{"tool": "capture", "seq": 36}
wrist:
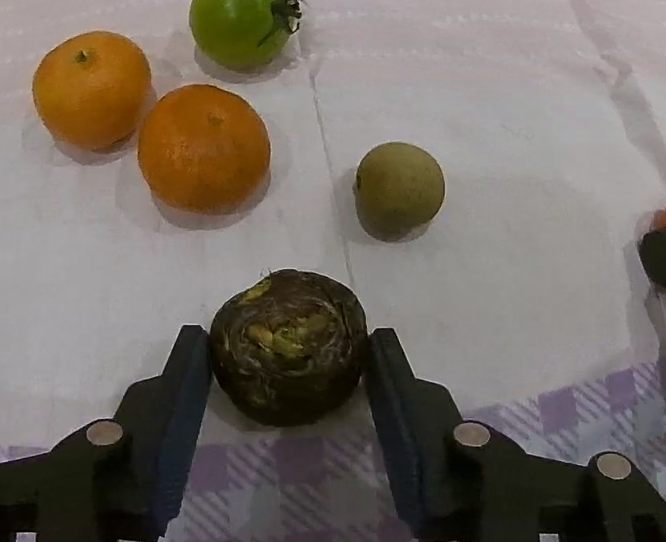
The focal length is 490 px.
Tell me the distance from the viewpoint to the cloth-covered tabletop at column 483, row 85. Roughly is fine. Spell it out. one hundred seventy-two millimetres
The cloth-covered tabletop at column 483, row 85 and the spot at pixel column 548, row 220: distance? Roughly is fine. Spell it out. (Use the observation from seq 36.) fifty-eight millimetres
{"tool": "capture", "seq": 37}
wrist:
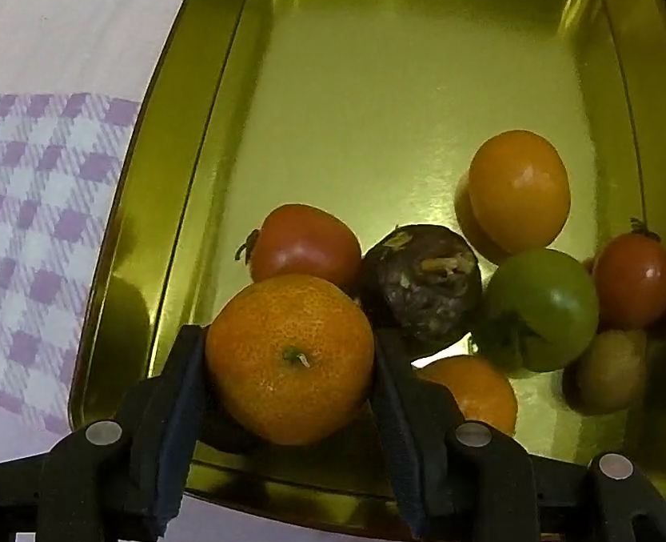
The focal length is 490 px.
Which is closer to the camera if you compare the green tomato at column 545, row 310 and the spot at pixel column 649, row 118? the green tomato at column 545, row 310
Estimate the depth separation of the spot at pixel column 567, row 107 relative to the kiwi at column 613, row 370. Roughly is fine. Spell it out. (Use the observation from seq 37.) forty-four millimetres
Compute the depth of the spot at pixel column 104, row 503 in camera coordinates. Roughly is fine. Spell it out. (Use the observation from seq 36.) sixty-six millimetres
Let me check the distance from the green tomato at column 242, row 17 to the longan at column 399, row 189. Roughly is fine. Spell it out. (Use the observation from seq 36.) seventy-five millimetres
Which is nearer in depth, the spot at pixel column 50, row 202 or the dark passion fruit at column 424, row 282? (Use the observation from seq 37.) the dark passion fruit at column 424, row 282
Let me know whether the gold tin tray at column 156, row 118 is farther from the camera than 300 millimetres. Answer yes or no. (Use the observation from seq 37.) no
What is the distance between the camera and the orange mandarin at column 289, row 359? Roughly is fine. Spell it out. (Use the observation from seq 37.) ninety-nine millimetres
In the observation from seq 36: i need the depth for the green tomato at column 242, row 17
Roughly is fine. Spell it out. one hundred forty millimetres
